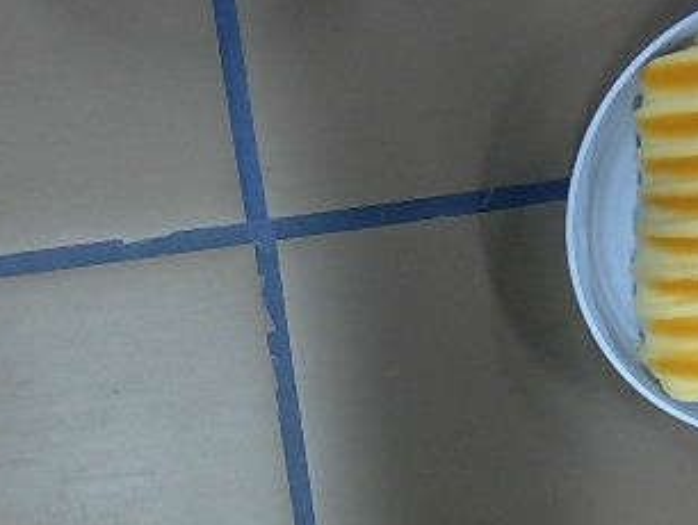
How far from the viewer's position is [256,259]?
48.6 cm

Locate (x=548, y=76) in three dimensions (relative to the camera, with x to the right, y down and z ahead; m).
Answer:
(0.090, -0.084, 0.483)

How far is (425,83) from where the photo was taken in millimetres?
481

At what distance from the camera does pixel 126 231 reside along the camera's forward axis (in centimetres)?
48.3

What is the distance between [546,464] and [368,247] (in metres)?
0.135

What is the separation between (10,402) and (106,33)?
17.4cm

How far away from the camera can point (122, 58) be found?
1.562 ft

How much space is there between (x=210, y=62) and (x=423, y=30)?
0.095 metres

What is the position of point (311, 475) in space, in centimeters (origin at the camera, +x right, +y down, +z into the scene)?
(-1.8, 10.2, 49.7)

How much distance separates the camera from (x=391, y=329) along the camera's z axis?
491mm

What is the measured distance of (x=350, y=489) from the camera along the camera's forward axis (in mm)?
498

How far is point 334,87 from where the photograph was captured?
0.480 meters

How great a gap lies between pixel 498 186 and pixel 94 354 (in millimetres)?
202

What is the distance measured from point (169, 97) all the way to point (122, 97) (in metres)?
0.021

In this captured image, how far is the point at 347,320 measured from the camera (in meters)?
0.490

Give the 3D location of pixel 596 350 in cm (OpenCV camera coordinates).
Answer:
(11.7, 4.2, 49.7)

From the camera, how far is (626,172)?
1.584ft

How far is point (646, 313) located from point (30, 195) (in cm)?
28.3
